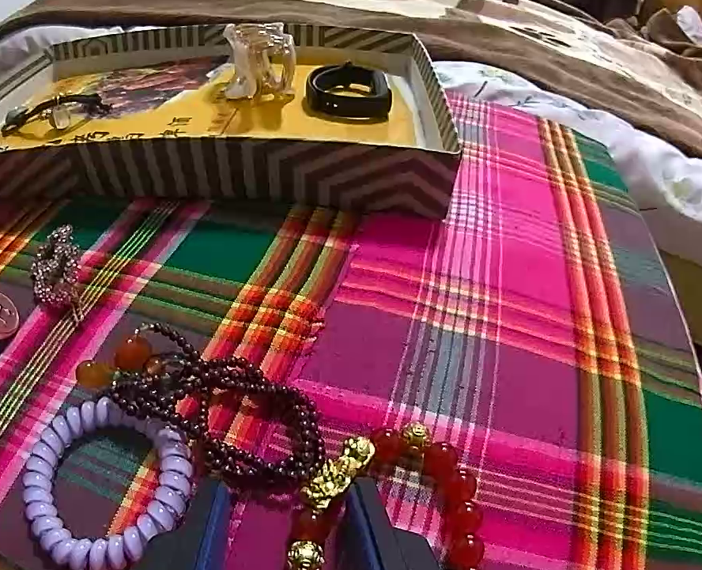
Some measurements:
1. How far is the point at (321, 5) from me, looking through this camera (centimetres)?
79.9 centimetres, roughly.
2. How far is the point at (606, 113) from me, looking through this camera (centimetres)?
55.8 centimetres, roughly.
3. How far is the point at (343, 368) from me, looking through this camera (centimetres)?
15.7 centimetres, roughly.
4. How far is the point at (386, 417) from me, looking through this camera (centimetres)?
14.5 centimetres, roughly.
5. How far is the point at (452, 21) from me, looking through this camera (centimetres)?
79.7 centimetres, roughly.
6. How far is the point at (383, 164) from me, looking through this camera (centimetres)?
20.6 centimetres, roughly.
